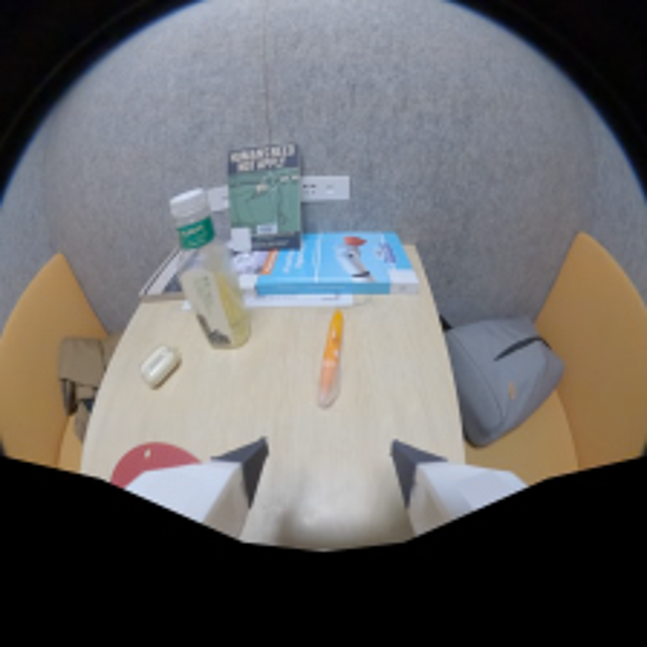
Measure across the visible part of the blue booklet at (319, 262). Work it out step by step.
Actual size ≈ 26.6 cm
Edge pixels: (258, 262), (408, 262)
Apparent size = 408 - 258 = 150 px
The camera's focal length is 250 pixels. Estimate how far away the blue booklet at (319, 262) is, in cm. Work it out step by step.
Distance = focal length · actual size / apparent size = 250 · 26.6 / 150 = 44.3 cm
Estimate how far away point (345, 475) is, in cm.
20.5
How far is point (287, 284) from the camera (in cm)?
38.6
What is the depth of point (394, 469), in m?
0.205
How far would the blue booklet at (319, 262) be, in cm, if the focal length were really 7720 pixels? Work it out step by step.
Distance = focal length · actual size / apparent size = 7720 · 26.6 / 150 = 1369.0 cm
